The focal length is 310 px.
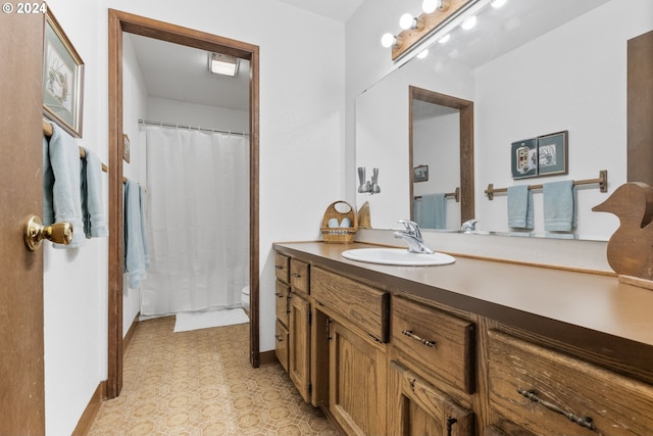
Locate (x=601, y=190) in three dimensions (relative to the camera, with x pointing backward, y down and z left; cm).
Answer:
(-93, -8, -84)

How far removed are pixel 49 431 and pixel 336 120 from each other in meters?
2.18

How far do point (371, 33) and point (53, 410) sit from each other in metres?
2.48

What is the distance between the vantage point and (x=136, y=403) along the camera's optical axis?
1.60 metres

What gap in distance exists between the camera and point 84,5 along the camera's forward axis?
140 cm

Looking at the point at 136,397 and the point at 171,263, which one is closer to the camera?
the point at 136,397

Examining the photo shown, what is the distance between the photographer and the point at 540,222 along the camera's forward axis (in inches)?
42.3

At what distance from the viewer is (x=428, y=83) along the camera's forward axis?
5.24ft

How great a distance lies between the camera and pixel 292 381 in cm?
173

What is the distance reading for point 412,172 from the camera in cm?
170

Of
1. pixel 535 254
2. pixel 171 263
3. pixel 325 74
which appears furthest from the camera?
pixel 171 263

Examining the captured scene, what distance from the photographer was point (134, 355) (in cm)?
214

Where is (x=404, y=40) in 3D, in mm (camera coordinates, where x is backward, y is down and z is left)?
(-1733, -1009, -443)

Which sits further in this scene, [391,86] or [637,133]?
[391,86]

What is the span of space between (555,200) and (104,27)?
2.30 metres

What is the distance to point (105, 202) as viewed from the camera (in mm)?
1648

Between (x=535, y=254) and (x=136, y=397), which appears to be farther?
(x=136, y=397)

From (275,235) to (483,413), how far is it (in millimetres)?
1637

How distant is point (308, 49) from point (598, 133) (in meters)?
1.87

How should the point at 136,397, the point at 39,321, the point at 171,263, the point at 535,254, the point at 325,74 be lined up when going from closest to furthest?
the point at 39,321 → the point at 535,254 → the point at 136,397 → the point at 325,74 → the point at 171,263

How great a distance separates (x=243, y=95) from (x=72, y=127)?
2.41 m

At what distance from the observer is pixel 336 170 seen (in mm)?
2295

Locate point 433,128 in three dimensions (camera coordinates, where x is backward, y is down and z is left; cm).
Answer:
(-155, -45, -54)
